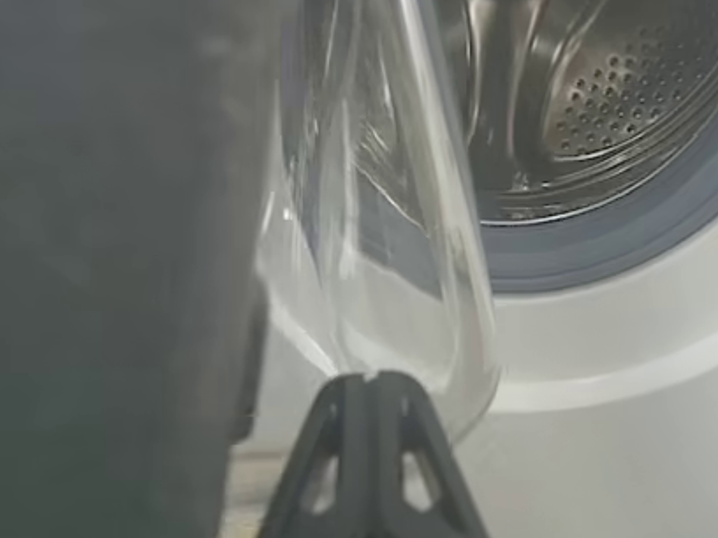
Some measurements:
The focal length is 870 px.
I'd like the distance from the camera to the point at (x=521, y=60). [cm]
50.9 cm.

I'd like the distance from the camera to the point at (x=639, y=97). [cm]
49.0 cm.

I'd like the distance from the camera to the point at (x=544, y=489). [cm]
58.1 cm.

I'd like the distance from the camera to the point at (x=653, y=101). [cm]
48.6 cm.

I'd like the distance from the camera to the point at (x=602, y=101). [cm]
50.1 cm.

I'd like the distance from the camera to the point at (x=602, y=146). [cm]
50.9 cm.

